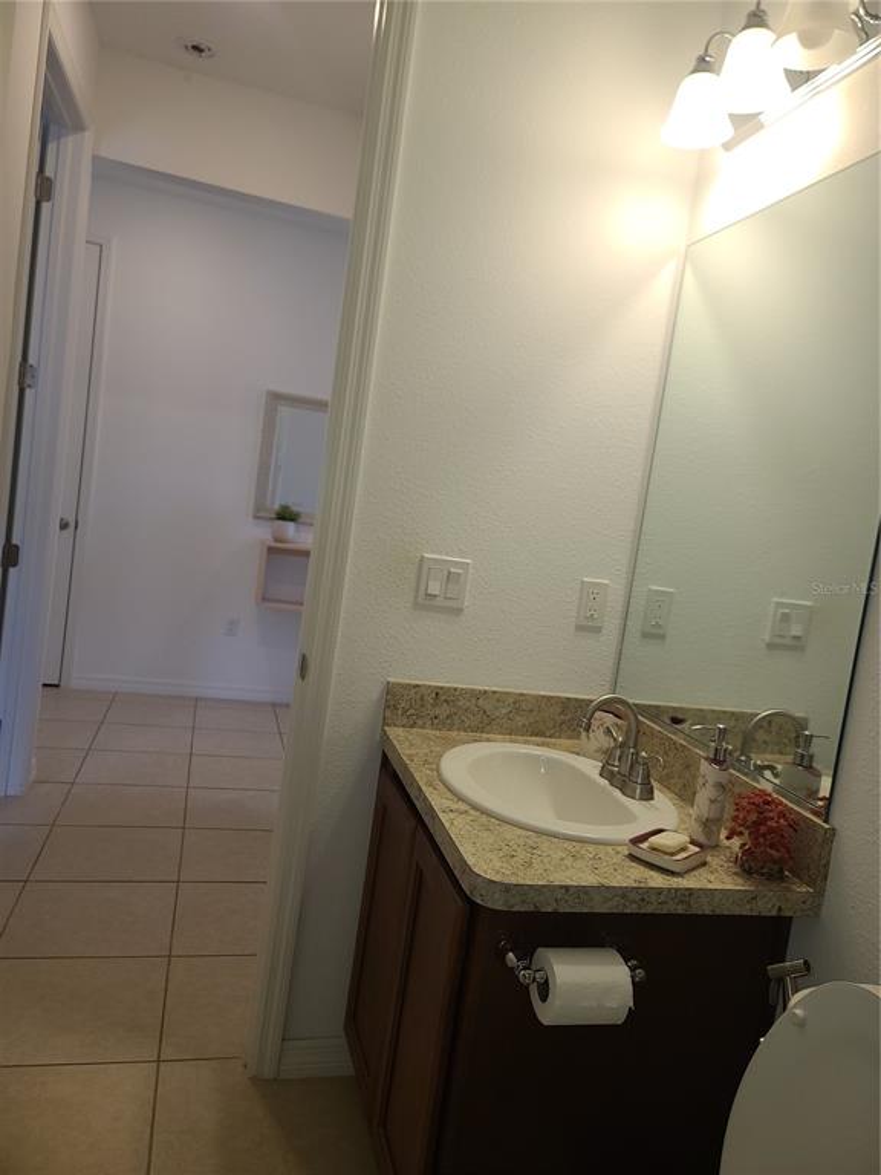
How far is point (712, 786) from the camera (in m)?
1.432
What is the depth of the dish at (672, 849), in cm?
136.3
